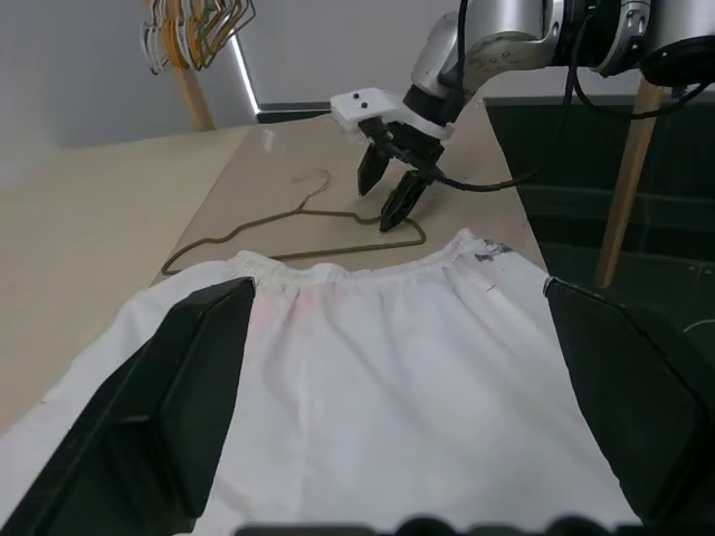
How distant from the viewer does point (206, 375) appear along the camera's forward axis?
7.3cm

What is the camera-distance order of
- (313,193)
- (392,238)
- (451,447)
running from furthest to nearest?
1. (313,193)
2. (392,238)
3. (451,447)

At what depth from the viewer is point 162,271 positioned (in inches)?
18.05

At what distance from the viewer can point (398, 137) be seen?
0.390 metres

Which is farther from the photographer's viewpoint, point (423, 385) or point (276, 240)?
point (276, 240)

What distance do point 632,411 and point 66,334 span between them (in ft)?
1.509

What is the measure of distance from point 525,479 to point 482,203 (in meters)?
0.289

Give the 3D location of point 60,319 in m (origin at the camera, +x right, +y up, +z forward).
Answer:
(-0.286, -0.051, 0.424)

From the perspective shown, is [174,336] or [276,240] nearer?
[174,336]

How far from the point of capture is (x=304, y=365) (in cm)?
31.2

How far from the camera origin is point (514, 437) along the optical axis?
0.258 meters

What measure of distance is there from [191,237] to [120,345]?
7.17 inches

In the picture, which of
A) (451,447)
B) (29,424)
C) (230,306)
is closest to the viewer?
(230,306)

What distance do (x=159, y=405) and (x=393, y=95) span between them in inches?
15.57

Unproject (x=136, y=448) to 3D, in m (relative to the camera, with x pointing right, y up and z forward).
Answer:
(-0.030, -0.025, 0.061)

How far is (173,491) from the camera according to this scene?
0.068 m

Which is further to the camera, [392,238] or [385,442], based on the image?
[392,238]

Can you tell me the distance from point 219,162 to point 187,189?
0.263ft

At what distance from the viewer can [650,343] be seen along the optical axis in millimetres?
69

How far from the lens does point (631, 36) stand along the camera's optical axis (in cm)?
32.4

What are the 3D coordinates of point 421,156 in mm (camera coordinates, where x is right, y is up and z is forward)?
(61, 101, 396)

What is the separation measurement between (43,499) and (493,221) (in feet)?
1.393

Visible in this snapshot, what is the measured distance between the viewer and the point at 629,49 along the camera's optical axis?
1.088ft
